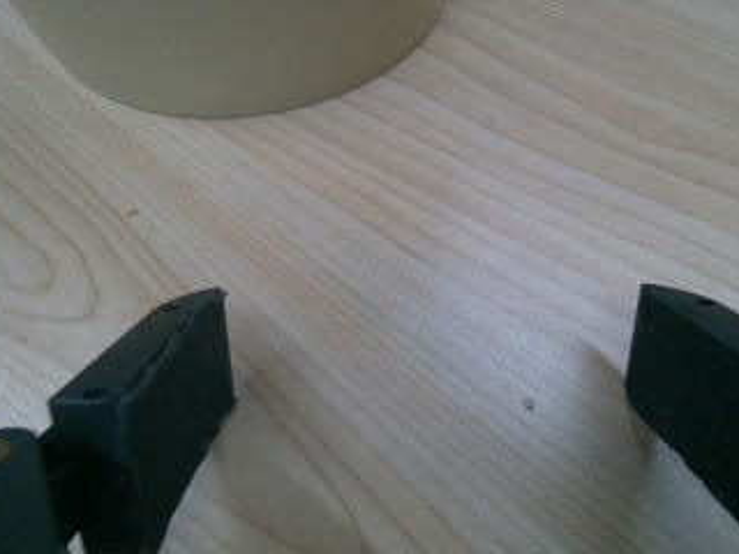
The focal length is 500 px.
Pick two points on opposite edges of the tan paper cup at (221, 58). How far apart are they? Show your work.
Real size ≈ 9.4 cm
Edge pixels: (58, 58), (400, 58)
Apparent size = 400 - 58 = 342 px
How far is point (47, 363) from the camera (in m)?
0.104
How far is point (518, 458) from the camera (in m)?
0.095
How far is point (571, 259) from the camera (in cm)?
11.6
